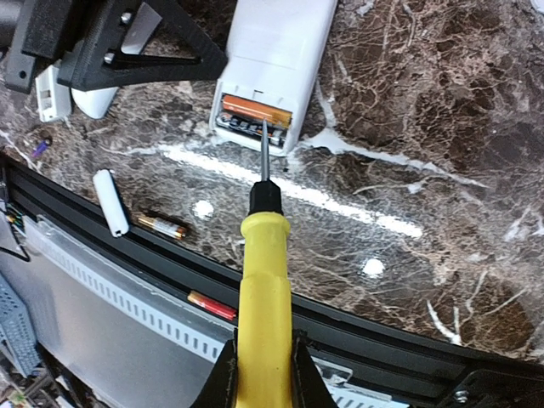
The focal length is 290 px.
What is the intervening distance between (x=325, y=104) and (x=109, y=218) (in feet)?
0.68

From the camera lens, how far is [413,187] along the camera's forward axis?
0.510ft

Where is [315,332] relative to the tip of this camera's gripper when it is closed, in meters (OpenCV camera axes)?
(0.041, 0.049, 0.118)

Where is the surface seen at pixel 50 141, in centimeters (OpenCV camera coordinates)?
(-23.3, -6.9, 25.5)

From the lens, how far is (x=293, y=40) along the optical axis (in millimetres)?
136

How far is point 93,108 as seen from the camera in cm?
19.9

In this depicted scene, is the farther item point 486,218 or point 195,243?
point 195,243

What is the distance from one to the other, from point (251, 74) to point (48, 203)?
0.30 metres

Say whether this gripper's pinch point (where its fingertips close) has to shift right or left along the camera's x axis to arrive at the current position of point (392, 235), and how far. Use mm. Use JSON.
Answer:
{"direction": "right", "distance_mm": 80}

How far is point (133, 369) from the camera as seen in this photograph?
344 millimetres

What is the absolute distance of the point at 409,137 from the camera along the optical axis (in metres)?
0.15

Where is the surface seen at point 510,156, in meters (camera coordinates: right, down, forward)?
(0.145, -0.028, 0.127)

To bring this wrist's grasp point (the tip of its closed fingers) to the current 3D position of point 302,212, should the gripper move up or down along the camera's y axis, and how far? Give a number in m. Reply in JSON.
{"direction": "up", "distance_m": 0.047}

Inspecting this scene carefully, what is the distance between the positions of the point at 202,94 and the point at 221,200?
0.241 ft

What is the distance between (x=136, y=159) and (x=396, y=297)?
22.2 centimetres

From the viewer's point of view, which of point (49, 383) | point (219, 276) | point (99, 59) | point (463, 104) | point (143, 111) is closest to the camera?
point (99, 59)

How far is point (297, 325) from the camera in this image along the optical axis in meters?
0.22

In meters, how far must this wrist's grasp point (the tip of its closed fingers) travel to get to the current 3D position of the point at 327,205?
0.11

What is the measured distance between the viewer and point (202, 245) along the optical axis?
221mm

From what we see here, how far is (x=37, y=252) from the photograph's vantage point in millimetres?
341

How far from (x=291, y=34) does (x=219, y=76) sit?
46 mm

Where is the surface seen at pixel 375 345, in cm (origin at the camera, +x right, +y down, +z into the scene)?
(8.7, 11.0, 19.8)

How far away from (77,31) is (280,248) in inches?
4.94

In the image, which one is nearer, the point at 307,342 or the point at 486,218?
the point at 486,218

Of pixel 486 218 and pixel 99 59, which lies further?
pixel 486 218

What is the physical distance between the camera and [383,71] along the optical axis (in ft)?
0.46

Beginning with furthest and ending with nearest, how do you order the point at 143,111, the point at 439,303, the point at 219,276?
the point at 219,276 > the point at 143,111 > the point at 439,303
